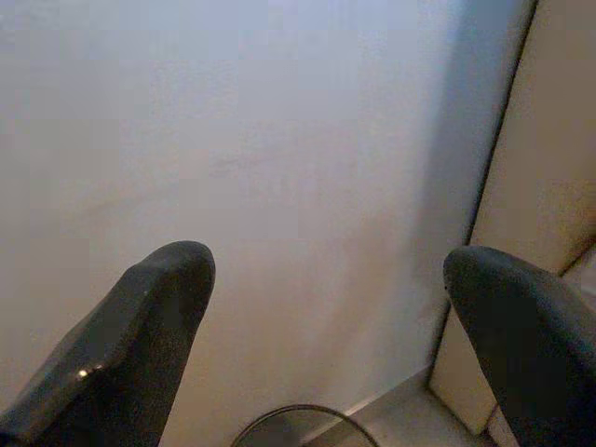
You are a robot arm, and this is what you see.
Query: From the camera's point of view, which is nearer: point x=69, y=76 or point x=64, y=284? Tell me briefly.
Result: Point x=69, y=76 sits closer.
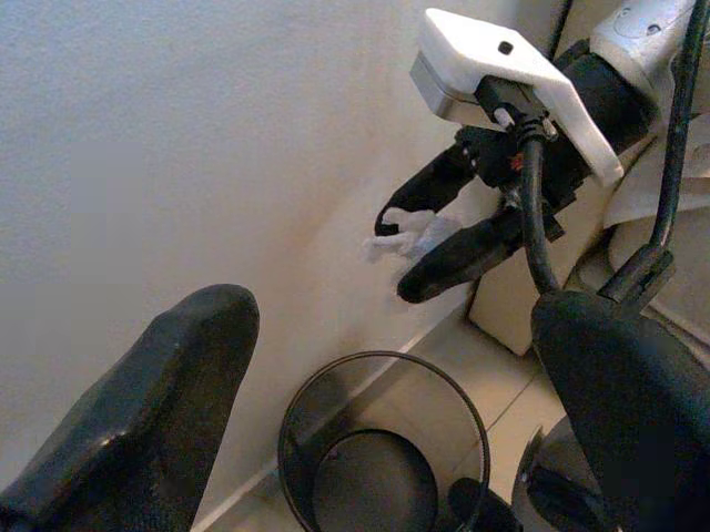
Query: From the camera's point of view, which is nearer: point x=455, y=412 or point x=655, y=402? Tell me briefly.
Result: Point x=655, y=402 sits closer.
